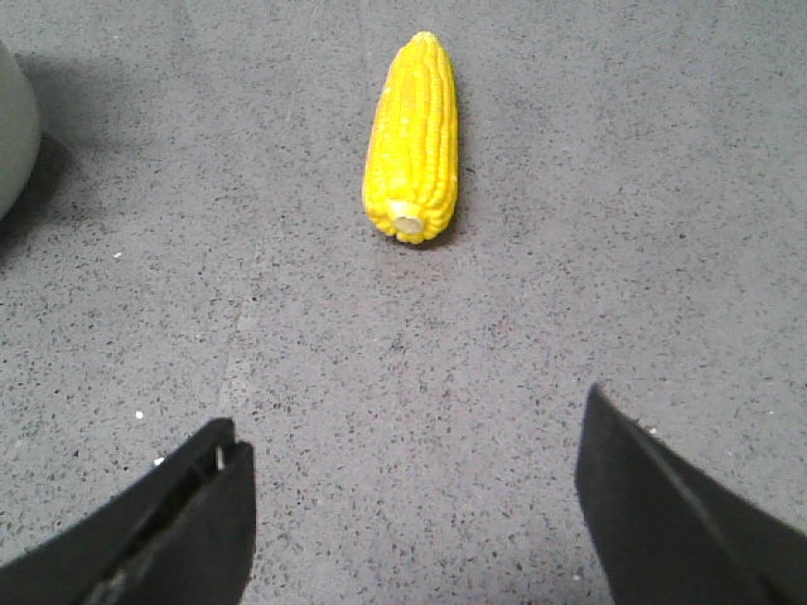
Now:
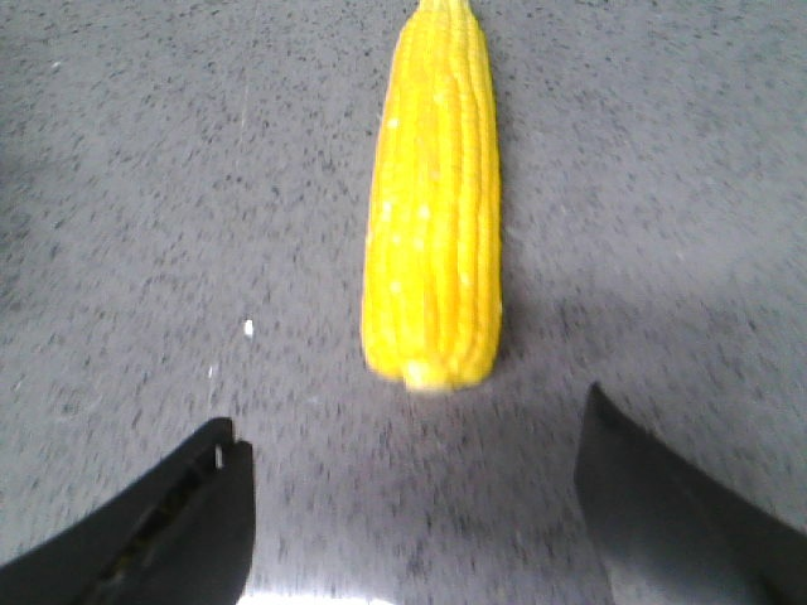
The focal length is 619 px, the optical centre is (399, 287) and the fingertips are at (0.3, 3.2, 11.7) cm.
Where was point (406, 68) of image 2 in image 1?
[397, 64]
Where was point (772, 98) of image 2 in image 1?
[646, 101]
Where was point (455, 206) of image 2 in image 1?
[425, 119]
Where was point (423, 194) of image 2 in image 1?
[405, 113]
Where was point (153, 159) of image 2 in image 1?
[225, 137]
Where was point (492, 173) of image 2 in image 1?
[451, 114]
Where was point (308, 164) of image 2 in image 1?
[330, 139]
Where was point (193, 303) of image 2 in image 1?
[247, 209]
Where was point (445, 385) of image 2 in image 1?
[418, 218]
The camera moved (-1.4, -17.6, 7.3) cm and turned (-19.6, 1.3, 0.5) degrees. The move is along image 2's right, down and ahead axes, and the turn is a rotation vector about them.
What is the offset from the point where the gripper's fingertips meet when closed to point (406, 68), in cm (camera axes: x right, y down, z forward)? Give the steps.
Same point in image 1: (397, 64)
Lens distortion: small
Without the rotation = (397, 64) rotated by (19.6, -1.3, -0.5) degrees = (377, -222)
Disparity in y = -222 - 68 = -290 px
Pixels from centre = -222 - 287 = -509 px
Depth = (focal length · move down - pixels from centre · move ahead) / disparity = (619 · (-17.6) - (-509) · 7.3) / (-290) = (-10894.4 - (-3715.7)) / (-290) = -7178.7 / (-290) = 24.8 cm
Right of the camera = (x - centre x) · depth / focal length = (406 - 399) · 24.8 / 619 = 0.3 cm
Down from the camera = (y - centre y) · depth / focal length = (68 - 287) · 24.8 / 619 = -8.8 cm
Offset = (right, down, depth) - fingertips = (0.3, -8.8, 24.8) - (0.3, 3.2, 11.7) = (0.0, -12.0, 13.1) cm
Would the fingertips close on that exact spot? no
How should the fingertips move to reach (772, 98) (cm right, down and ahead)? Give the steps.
Same point in image 1: (646, 101)
Lens distortion: small
Without the rotation = (646, 101) rotated by (19.6, -1.3, -0.5) degrees = (671, -167)
Disparity in y = -167 - 98 = -265 px
Pixels from centre = -167 - 287 = -454 px
Depth = (focal length · move down - pixels from centre · move ahead) / disparity = (619 · (-17.6) - (-454) · 7.3) / (-265) = (-10894.4 - (-3314.2)) / (-265) = -7580.2 / (-265) = 28.6 cm
Right of the camera ≈ 17.0 cm
Down from the camera ≈ -8.6 cm
Offset = (right, down, depth) - fingertips = (17.0, -8.6, 28.6) - (0.3, 3.2, 11.7) = (16.7, -11.8, 16.9) cm
Would the fingertips close on that exact spot? no
